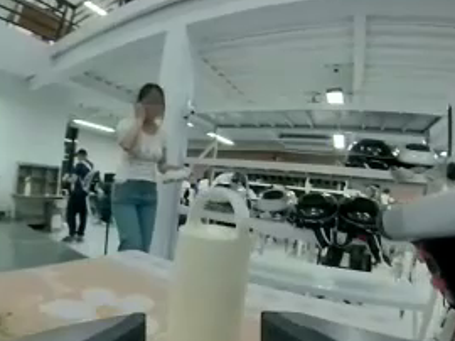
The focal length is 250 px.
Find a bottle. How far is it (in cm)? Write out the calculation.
Location: (201, 326)
Endpoints: (169, 305), (243, 314)
Apparent span = √((243 − 169)² + (314 − 305)²) = 75 px
Actual span ≈ 5.8 cm
Distance = focal length × actual span ÷ apparent span = 250 × 5.8 ÷ 75 = 19.3 cm
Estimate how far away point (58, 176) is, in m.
4.75
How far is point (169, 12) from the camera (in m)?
2.18
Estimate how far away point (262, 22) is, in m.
1.94
